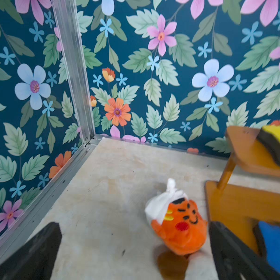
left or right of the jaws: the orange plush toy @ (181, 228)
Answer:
Right for the orange plush toy @ (181, 228).
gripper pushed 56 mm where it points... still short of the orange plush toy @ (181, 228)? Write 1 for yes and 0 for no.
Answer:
1
